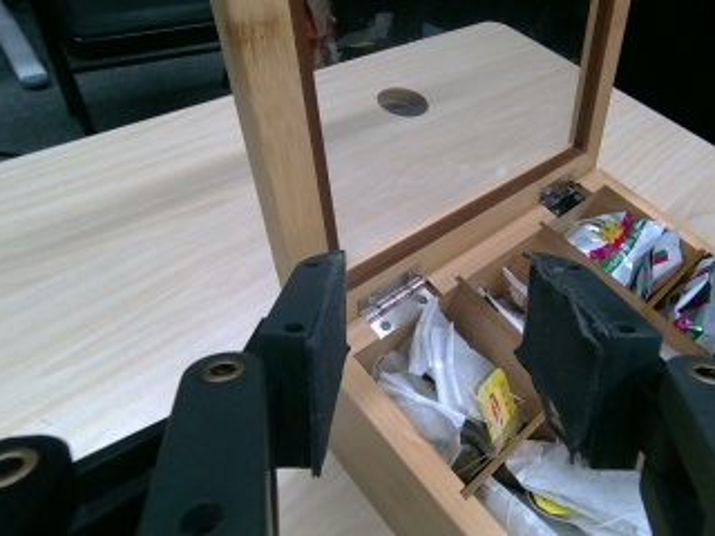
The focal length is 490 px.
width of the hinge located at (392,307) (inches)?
0.7
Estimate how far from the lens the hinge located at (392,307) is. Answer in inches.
8.7
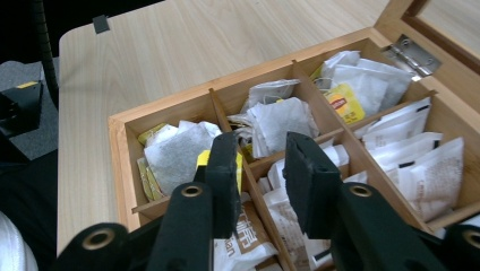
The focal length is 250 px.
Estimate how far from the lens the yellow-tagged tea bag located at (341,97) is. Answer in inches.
7.3
